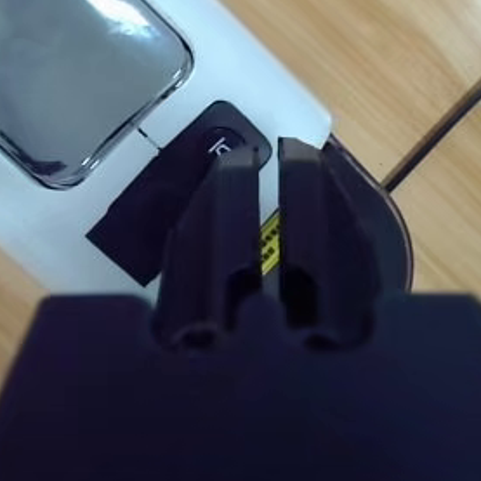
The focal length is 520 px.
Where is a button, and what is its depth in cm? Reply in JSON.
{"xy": [131, 235], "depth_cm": 12.7}
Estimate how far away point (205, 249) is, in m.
0.081
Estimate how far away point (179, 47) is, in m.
0.132
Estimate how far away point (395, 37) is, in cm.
37.4
